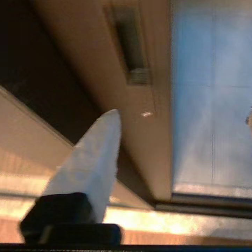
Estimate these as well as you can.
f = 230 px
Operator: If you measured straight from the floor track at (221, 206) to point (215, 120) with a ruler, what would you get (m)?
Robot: 0.47 meters.
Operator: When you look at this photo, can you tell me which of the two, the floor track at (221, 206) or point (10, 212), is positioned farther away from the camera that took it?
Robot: Point (10, 212).
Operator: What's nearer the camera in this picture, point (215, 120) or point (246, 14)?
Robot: Point (215, 120).
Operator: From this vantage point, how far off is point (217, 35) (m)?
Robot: 1.45 meters.
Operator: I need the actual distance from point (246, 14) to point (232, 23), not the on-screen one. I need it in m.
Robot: 0.14 meters.
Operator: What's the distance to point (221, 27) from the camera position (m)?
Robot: 1.47 meters.
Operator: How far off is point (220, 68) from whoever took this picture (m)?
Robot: 1.36 meters.
